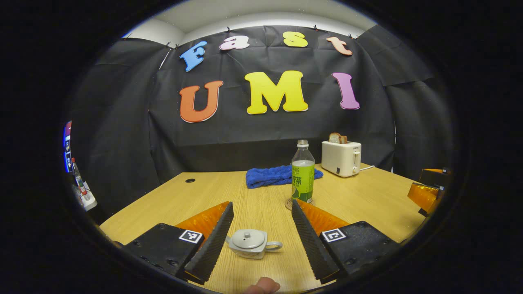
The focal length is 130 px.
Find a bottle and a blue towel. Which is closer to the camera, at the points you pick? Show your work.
Bottle: pixel (302, 174), depth ≈ 28.9 cm
Blue towel: pixel (269, 176), depth ≈ 52.2 cm
Comparison: 28.9 < 52.2
Closer: bottle
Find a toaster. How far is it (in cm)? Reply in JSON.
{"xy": [342, 157], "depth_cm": 45.5}
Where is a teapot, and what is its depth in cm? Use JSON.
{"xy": [252, 243], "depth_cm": 14.6}
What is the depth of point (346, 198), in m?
0.318
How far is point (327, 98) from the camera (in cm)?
62.3
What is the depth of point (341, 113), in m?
0.625
